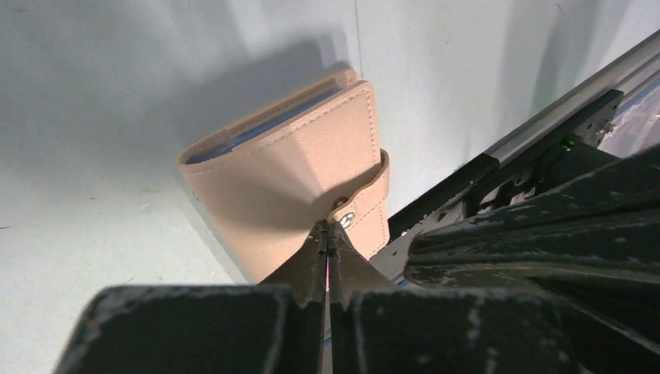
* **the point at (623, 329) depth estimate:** 8 centimeters
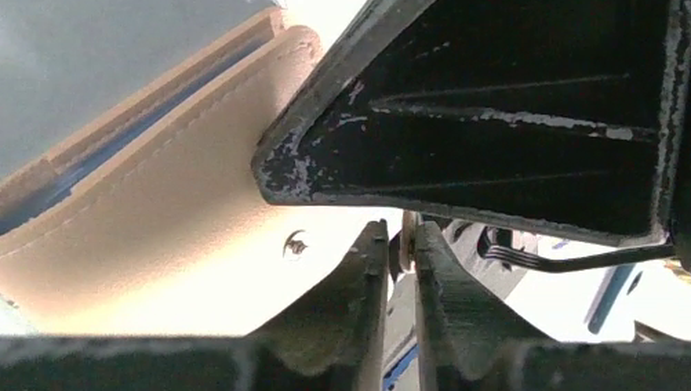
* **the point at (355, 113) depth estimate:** 11 centimeters
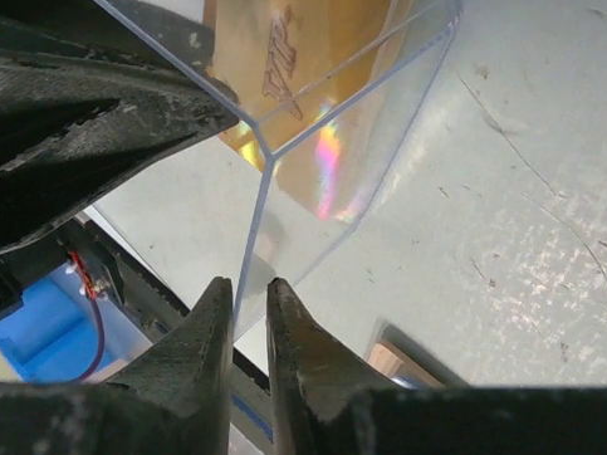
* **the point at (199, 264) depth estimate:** 32 centimeters
